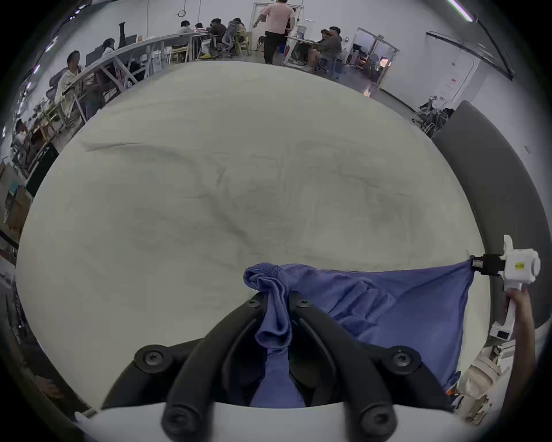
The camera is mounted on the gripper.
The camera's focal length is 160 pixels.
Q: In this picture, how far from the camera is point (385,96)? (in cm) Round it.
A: Depth: 369 cm.
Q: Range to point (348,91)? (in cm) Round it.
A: Its depth is about 67 cm.
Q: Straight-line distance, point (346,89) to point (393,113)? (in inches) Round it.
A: Close to 14 in.
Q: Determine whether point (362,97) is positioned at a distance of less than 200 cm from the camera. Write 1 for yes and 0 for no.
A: 1
